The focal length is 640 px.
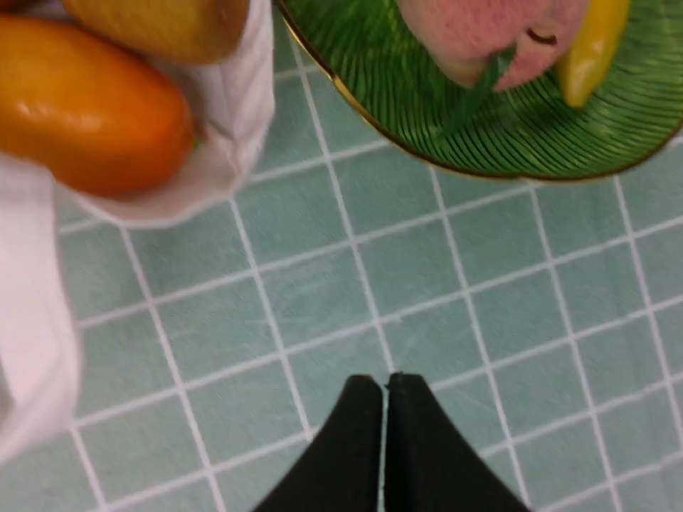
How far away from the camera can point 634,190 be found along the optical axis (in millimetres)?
327

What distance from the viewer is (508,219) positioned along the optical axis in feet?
1.033

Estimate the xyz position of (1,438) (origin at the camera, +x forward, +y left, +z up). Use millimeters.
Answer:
(198, 102, -55)

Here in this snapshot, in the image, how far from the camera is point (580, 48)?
286 millimetres

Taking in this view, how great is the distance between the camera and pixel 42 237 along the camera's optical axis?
0.580 feet

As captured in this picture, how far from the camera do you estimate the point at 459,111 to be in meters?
0.301

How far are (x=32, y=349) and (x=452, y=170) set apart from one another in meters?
0.170

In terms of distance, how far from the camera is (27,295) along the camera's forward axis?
0.594ft

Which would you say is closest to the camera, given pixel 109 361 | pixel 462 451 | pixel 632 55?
pixel 462 451

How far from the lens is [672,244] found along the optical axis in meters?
0.332

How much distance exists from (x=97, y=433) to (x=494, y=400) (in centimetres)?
18.5

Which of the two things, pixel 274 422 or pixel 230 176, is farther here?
pixel 274 422

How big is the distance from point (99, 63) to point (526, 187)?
7.84 inches

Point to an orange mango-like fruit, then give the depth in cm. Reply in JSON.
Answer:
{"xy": [56, 107], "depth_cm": 21.4}

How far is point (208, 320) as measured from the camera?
29.1cm

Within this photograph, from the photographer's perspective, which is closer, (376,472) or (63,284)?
(376,472)

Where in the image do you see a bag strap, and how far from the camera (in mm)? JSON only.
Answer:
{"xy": [22, 284], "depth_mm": 180}

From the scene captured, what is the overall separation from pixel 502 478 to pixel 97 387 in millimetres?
198

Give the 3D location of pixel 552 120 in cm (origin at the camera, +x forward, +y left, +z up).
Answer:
(30.9, -10.2, 6.6)
